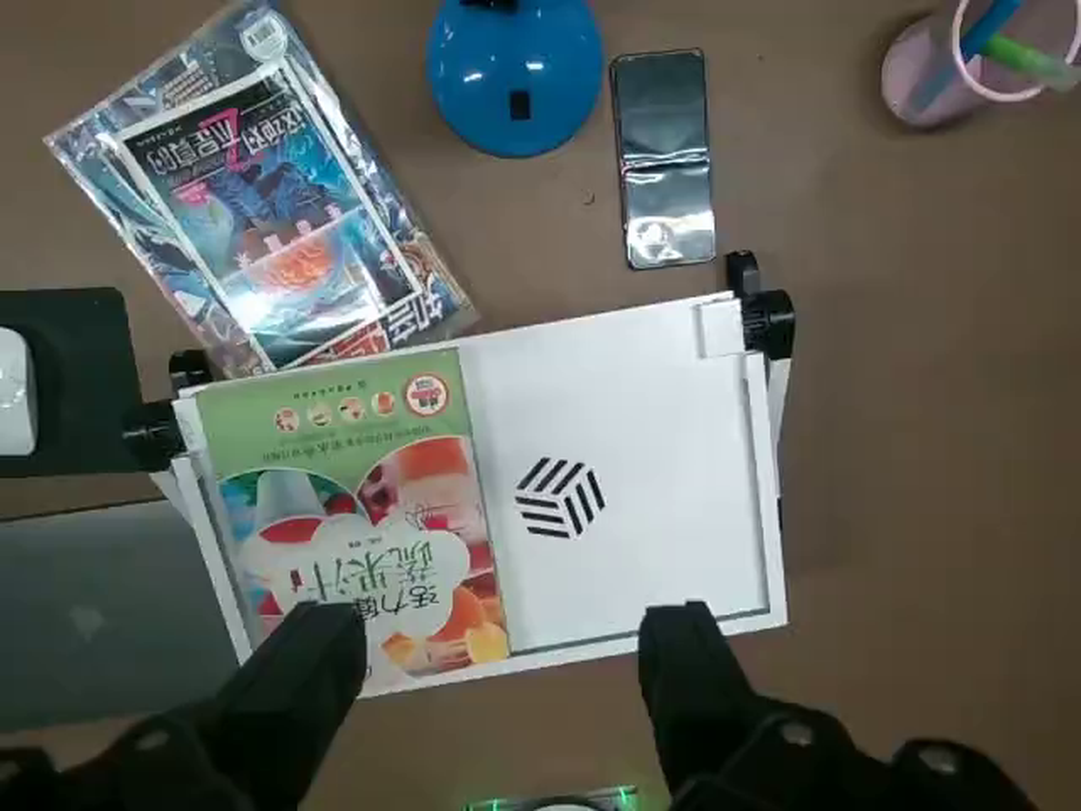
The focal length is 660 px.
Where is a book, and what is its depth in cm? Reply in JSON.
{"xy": [343, 465], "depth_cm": 44.6}
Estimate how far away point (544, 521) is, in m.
0.487
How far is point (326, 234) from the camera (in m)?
0.527
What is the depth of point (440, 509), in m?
0.465
